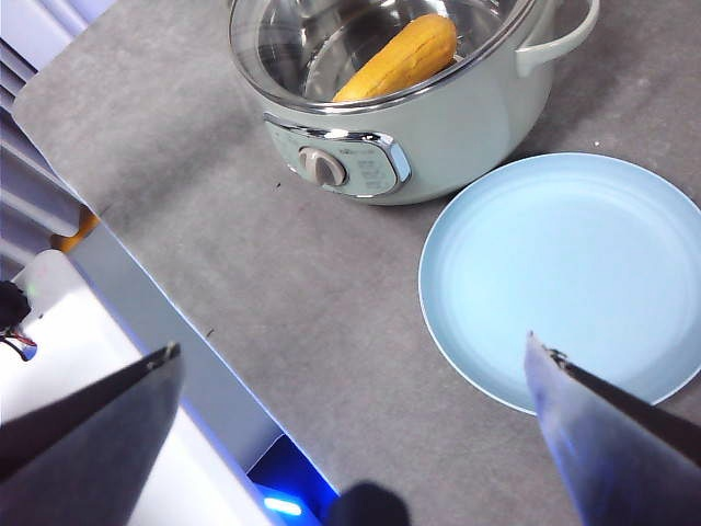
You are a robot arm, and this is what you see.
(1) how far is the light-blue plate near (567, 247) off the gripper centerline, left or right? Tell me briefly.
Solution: Close to 6.2 inches to the right.
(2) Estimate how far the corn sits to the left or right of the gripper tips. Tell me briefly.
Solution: For the corn: 2.0 inches to the right.
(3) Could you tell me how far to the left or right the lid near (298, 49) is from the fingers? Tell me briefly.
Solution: Roughly 2.1 inches to the left for the lid near (298, 49).
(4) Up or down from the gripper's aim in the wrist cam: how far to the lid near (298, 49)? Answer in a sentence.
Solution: That's 3.5 inches up, gripper frame.
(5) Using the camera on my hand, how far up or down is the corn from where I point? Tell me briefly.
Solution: Should be 3.4 inches up.
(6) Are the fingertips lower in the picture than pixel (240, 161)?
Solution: Yes.
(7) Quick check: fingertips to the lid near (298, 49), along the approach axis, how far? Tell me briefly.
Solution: Roughly 14.1 inches ahead of the tips.
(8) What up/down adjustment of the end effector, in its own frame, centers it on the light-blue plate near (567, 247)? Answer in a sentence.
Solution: The up/down offset of the light-blue plate near (567, 247) from the tool axis, in the end effector's frame, is 2.0 inches down.
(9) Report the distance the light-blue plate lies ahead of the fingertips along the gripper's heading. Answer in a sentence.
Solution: The light-blue plate is 9.2 inches ahead.
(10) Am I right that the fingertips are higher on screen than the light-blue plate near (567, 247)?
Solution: No.
